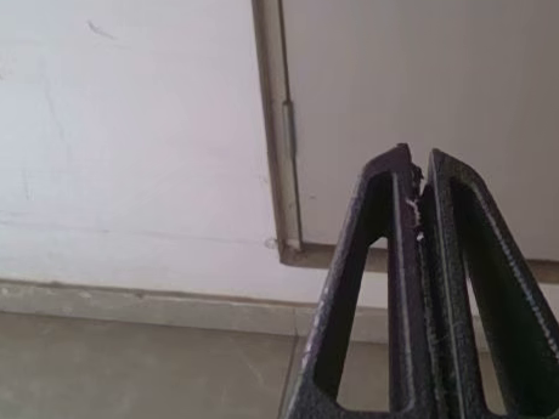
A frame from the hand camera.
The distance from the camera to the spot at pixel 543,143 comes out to 1.147 m.
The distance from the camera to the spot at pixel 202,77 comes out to 1.147 m.
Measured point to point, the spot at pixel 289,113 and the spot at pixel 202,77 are 0.143 m apart.
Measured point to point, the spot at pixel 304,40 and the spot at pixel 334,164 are 0.222 m apart.
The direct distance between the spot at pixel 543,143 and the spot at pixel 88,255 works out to 0.812 m.
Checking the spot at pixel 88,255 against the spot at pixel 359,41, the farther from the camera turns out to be the spot at pixel 88,255.
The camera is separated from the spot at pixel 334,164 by 1.249 m.
